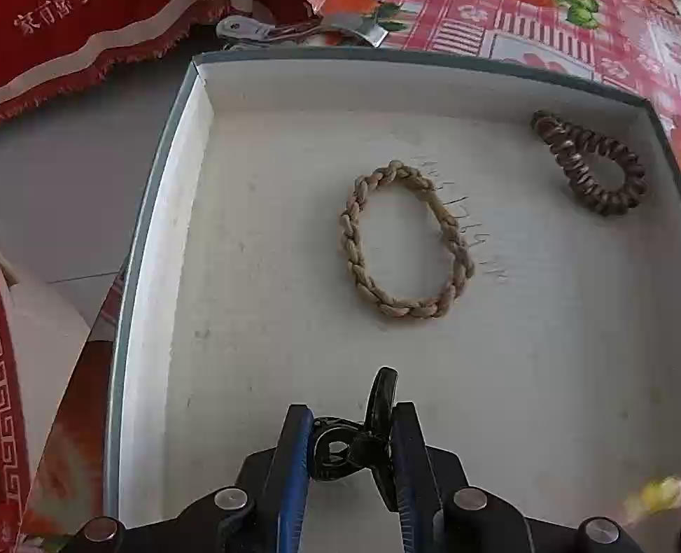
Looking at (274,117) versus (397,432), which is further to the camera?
(274,117)

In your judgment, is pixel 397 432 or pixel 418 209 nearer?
pixel 397 432

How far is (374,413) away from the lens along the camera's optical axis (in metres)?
0.122

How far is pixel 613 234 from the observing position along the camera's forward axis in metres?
0.165

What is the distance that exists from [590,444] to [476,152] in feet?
0.427

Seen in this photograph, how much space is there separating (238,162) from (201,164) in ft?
0.055

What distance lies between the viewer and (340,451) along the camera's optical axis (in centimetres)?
12.2

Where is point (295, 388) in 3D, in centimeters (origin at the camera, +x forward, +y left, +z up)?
(14.4, 1.6, -3.8)

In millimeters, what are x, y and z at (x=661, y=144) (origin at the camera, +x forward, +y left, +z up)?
(154, -150, 65)

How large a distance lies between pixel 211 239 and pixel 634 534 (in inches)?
8.23

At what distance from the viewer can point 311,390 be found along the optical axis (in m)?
0.144

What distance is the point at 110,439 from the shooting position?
4.16 inches

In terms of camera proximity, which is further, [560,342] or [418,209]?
[418,209]

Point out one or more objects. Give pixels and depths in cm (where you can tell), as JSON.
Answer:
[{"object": "tan braided hair tie", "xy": [404, 239]}, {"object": "brown spiral hair tie", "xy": [588, 163]}, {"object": "shallow white box", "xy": [180, 191], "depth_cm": 15.8}]

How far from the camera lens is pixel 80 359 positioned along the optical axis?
0.136m

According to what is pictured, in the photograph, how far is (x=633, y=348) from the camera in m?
0.146

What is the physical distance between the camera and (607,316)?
15.1cm

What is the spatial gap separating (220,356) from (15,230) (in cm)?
105.5
